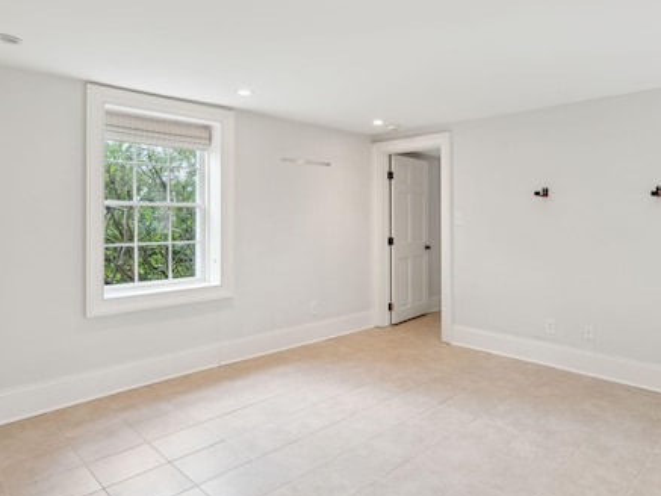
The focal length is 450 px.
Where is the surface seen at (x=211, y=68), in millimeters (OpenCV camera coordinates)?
(-775, -1191, 3025)

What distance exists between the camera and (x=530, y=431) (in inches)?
107

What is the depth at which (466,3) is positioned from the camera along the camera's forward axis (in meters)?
1.95

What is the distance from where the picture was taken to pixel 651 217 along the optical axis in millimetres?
3172

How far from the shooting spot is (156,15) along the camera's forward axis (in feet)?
7.41

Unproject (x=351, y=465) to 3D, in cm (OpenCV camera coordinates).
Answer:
(13, 116, 248)

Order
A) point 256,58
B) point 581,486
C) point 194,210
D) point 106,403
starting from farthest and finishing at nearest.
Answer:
point 194,210, point 106,403, point 256,58, point 581,486

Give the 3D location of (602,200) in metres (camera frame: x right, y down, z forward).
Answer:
(2.26, -0.39, 3.44)

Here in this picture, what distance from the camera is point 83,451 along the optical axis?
281cm

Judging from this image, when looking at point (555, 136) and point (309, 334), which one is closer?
point (555, 136)

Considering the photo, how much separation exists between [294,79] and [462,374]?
2.71 meters

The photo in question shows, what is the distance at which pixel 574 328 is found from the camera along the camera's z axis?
3694 mm

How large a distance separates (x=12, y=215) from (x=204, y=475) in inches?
84.9

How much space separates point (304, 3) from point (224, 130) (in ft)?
7.28

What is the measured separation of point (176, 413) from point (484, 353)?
9.00 ft

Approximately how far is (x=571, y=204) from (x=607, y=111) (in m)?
0.82

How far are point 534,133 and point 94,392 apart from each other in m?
4.15

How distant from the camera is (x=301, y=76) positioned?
311cm

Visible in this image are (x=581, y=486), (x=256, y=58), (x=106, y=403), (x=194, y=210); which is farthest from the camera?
(x=194, y=210)

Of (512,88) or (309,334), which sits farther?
(309,334)

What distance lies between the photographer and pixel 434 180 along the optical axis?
20.6ft

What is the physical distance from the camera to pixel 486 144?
13.9ft

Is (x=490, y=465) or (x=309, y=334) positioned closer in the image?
(x=490, y=465)
